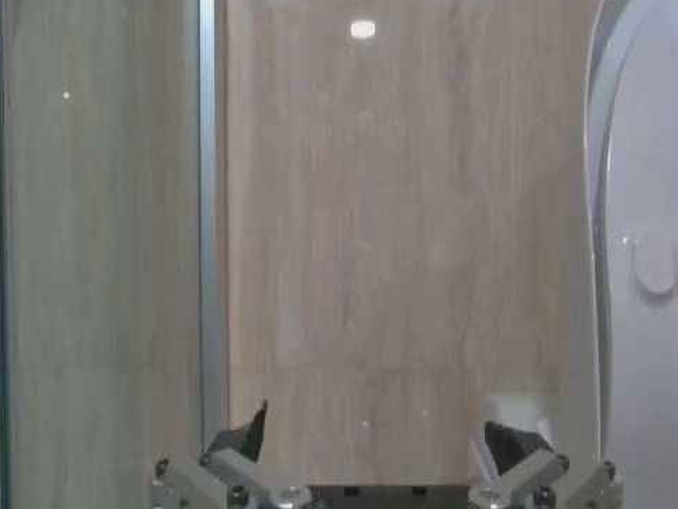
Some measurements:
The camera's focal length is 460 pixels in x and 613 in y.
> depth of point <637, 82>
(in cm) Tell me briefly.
Roughly 38 cm.
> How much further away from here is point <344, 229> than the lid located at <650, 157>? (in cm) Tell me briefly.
Depth difference is 31 cm.
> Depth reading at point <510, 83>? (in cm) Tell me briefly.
Around 67 cm.
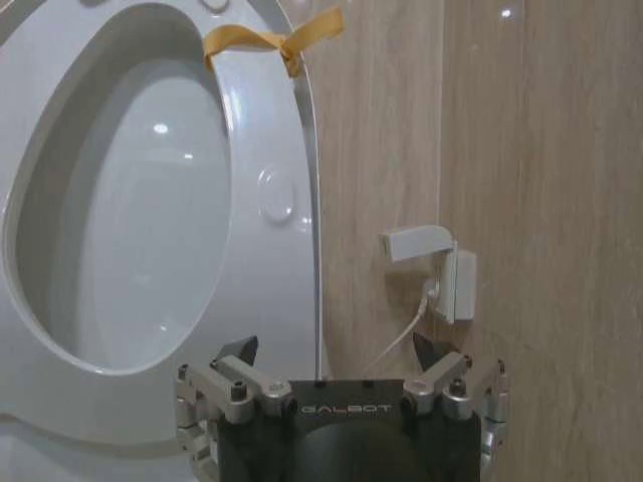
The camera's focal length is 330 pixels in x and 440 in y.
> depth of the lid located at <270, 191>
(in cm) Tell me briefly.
Roughly 31 cm.
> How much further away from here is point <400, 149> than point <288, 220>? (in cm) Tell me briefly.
Depth difference is 33 cm.
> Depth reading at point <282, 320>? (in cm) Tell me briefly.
Around 29 cm.
